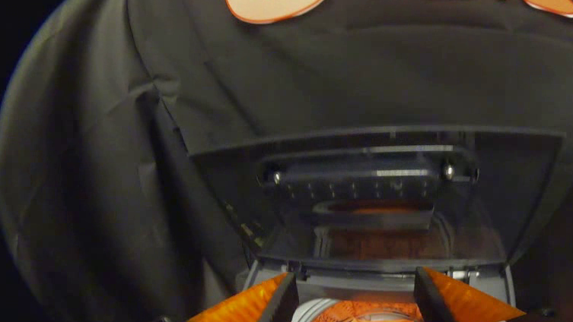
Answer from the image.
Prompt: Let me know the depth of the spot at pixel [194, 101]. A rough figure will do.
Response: 65 cm.

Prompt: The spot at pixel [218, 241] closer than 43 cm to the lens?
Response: No.

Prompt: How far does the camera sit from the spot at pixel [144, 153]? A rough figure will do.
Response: 62 cm.

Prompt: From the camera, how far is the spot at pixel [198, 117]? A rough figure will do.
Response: 67 cm.

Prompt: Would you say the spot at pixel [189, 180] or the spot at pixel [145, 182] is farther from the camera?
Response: The spot at pixel [189, 180].

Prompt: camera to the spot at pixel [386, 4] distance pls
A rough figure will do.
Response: 31 cm.

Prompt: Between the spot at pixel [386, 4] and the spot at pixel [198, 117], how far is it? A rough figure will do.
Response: 57 cm.

